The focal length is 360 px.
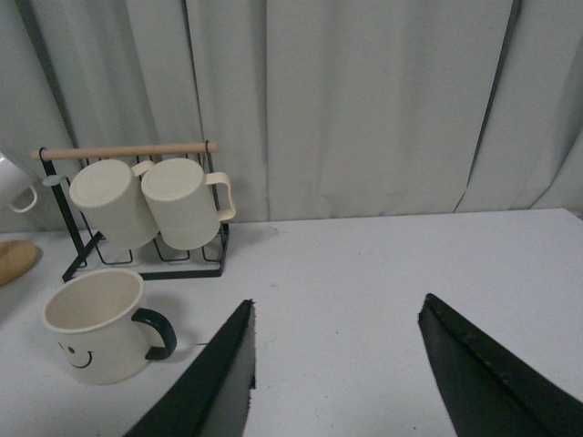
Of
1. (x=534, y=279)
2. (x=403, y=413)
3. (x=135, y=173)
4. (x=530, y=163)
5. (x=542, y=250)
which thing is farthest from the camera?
(x=530, y=163)

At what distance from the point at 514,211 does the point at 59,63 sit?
2.484 ft

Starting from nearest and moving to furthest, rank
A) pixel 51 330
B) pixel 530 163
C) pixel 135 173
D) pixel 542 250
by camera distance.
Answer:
pixel 51 330 < pixel 135 173 < pixel 542 250 < pixel 530 163

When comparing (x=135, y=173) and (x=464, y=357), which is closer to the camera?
(x=464, y=357)

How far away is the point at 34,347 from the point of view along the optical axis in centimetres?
41.5

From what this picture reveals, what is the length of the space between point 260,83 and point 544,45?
14.98 inches

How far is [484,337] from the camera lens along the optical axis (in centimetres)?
7.9

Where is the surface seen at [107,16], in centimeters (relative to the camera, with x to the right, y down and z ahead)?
(-23.1, -25.7, 44.8)

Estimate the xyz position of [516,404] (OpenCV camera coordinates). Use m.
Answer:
(0.039, 0.031, 0.062)

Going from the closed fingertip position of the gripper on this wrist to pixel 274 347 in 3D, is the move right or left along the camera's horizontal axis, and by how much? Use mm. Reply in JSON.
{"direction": "left", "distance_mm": 27}

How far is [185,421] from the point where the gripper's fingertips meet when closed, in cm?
4.9

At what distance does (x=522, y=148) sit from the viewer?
1.864 feet

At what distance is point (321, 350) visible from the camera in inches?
15.86

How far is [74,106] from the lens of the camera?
0.512 metres

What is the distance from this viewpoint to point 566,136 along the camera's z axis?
56.5 cm

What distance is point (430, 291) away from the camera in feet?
1.577

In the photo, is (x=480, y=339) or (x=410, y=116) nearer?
(x=480, y=339)

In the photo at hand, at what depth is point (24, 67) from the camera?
1.530 ft

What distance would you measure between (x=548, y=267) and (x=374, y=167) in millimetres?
289

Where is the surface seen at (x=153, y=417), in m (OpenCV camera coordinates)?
(-0.024, 0.033, 0.061)

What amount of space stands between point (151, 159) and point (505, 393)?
504 mm

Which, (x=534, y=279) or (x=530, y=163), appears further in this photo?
(x=530, y=163)

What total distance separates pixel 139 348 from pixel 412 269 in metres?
0.367

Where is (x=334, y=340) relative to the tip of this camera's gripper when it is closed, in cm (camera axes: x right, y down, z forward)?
(4.1, 11.2, 31.3)

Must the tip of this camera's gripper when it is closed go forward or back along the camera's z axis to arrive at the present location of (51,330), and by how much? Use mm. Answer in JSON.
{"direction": "forward", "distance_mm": 217}

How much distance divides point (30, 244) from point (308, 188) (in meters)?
0.460

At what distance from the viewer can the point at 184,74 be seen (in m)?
0.480
